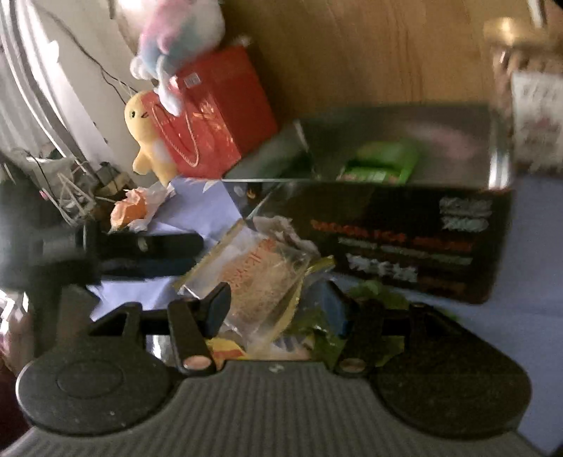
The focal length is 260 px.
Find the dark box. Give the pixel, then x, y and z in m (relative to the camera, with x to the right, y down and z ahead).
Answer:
(405, 239), at (0.066, 0.007, 0.121)

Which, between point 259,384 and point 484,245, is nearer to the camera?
point 259,384

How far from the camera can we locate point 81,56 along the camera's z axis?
0.465 m

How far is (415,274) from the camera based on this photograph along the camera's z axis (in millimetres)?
131

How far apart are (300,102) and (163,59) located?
0.219 m

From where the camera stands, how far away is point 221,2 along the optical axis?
1.002ft

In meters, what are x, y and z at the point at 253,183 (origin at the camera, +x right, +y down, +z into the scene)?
(-0.013, -0.026, 0.165)

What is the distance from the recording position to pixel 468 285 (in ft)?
0.361

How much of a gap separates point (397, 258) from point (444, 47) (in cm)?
27.7

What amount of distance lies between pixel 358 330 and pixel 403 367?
0.022 metres

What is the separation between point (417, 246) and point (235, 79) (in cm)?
33.3

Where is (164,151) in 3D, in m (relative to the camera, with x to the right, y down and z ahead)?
(-0.221, -0.149, 0.488)

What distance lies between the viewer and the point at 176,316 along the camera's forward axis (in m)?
0.078

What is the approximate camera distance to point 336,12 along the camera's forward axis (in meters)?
0.249

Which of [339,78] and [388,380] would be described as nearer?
[388,380]

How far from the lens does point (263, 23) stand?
0.309m

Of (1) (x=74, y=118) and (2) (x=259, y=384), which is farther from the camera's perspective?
(1) (x=74, y=118)

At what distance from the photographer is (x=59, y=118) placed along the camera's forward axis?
702mm
